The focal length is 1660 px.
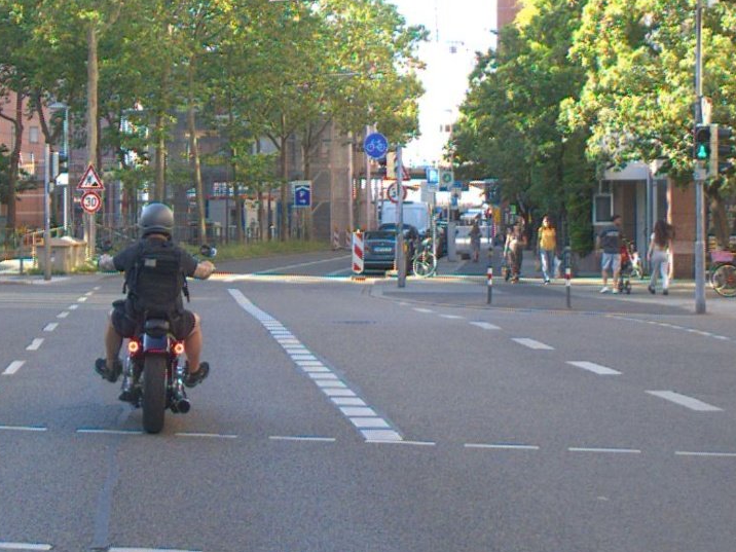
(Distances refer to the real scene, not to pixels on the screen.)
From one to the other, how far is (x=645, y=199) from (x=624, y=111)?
57.2ft

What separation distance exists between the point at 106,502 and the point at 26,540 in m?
1.11

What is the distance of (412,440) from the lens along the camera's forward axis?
11724mm

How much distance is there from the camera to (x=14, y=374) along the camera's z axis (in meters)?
15.9

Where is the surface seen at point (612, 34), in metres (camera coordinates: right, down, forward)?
(5.58, -5.30, 38.74)

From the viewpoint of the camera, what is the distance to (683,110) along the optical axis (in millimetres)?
34474

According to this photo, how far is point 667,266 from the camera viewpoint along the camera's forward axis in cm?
3871

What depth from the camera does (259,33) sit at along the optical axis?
78.1 metres

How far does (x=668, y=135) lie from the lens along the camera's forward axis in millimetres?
37296

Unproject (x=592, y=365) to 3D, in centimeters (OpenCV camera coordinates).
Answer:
(231, 87, 1754)

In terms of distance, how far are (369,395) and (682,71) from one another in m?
22.5

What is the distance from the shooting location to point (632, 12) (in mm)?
42450

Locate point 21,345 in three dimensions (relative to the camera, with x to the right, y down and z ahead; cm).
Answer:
(-403, 79, 1910)

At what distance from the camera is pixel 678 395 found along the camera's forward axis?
1485 centimetres

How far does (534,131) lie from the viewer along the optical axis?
4146 cm
